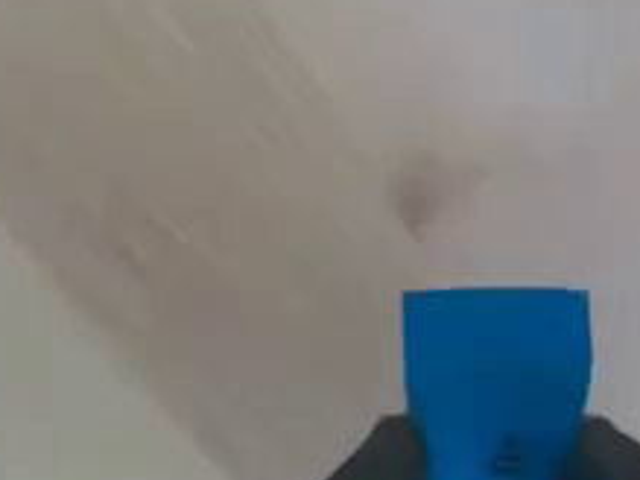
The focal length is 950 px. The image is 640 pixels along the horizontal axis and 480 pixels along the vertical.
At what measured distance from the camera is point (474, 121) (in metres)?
0.14

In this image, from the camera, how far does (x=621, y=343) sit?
0.15 m

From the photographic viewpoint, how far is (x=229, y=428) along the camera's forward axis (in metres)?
0.15

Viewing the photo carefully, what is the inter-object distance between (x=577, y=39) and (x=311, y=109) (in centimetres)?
4.1

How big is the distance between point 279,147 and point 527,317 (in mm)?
59

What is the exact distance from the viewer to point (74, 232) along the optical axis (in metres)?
0.14

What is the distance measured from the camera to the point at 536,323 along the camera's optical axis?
91 millimetres

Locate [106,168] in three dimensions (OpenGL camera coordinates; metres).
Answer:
(-0.029, 0.010, -0.139)

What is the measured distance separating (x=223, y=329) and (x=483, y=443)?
0.198 ft

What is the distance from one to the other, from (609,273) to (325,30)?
2.26 inches

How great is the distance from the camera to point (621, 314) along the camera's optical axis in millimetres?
147

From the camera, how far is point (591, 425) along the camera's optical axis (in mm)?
94

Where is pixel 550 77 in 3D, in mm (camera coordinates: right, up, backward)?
(35, 24, -140)

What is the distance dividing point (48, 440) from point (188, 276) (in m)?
0.03

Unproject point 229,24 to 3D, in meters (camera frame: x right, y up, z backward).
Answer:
(-0.012, 0.030, -0.136)

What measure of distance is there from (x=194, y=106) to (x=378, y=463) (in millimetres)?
70

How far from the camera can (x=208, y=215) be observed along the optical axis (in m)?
0.14

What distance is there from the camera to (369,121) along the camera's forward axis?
0.14 m
